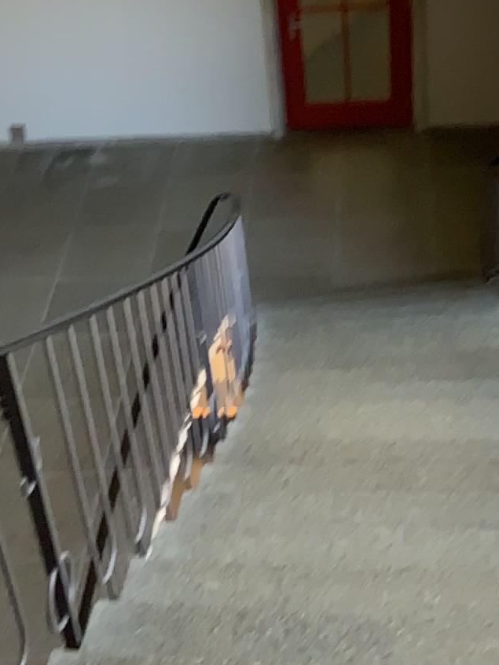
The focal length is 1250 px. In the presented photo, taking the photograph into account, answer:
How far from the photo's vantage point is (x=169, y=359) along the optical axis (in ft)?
13.2

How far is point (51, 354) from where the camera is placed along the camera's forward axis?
2.86m

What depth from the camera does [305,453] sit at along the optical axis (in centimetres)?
444

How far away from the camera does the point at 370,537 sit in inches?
146

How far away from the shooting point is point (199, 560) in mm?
3600

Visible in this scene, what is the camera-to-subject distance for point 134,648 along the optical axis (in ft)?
9.89

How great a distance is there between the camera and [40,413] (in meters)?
2.76

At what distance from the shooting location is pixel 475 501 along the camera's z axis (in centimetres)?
396
